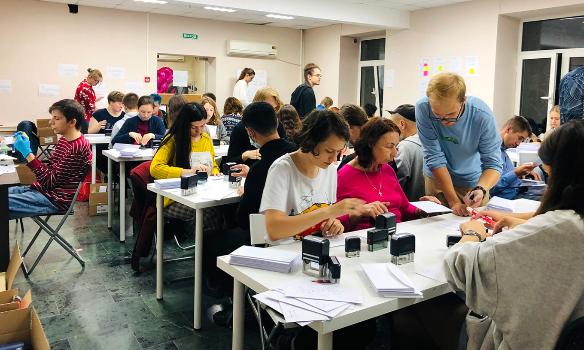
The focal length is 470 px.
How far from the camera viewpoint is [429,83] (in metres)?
2.49

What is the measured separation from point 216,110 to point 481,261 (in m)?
5.08

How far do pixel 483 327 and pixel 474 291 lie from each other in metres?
0.16

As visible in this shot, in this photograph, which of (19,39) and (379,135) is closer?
(379,135)

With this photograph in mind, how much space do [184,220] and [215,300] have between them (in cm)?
59

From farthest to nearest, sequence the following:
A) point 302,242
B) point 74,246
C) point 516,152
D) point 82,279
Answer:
point 516,152
point 74,246
point 82,279
point 302,242

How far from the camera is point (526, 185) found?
3.50 meters

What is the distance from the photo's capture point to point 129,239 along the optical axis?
14.6 feet

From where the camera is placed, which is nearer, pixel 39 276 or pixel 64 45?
pixel 39 276

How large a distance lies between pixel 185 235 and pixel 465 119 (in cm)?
269

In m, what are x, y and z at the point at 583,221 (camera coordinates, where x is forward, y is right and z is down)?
(1.22, 0.76, 0.12)

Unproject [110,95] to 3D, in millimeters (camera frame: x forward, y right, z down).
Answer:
(6238, -2429, -1072)

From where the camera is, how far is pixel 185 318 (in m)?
2.88

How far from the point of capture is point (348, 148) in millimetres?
4285

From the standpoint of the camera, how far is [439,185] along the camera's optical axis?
272 centimetres

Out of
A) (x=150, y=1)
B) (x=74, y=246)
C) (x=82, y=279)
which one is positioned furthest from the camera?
(x=150, y=1)

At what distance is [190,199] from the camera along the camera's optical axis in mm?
2725

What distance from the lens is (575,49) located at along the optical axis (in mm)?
6680

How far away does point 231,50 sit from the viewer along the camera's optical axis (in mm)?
9758

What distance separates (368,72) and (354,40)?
2.52 ft

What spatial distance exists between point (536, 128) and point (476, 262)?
621cm

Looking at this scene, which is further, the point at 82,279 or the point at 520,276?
the point at 82,279

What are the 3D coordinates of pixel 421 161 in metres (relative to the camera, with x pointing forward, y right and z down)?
(3.17, 0.88, -0.09)
